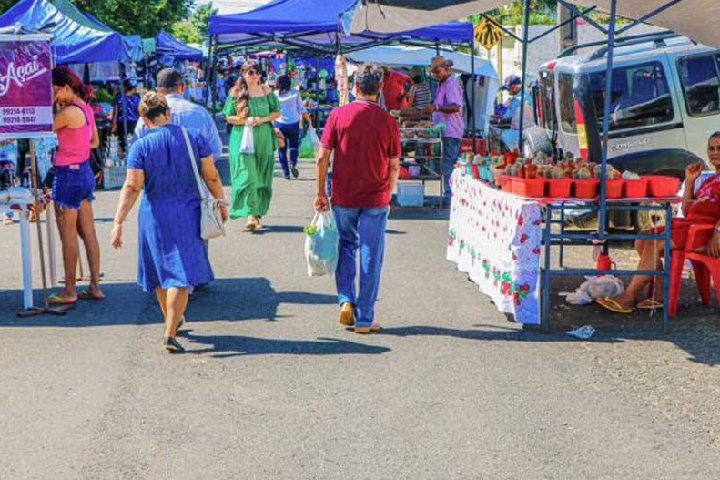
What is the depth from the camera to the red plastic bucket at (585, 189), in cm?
746.1
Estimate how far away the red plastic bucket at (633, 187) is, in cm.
752.7
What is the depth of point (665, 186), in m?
7.53
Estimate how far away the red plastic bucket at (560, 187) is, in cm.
741.4
